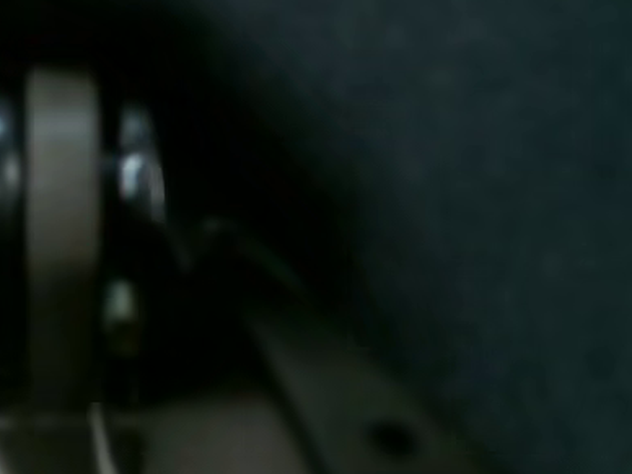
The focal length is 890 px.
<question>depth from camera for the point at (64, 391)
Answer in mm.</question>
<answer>102 millimeters.</answer>
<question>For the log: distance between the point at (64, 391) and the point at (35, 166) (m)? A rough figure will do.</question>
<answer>0.03 meters.</answer>
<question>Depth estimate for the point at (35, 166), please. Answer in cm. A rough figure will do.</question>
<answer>9 centimeters.</answer>
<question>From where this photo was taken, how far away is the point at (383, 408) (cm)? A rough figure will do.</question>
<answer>7 centimeters.</answer>
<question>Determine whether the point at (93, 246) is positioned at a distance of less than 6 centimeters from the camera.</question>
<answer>No.</answer>
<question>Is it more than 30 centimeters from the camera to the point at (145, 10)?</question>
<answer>No.</answer>
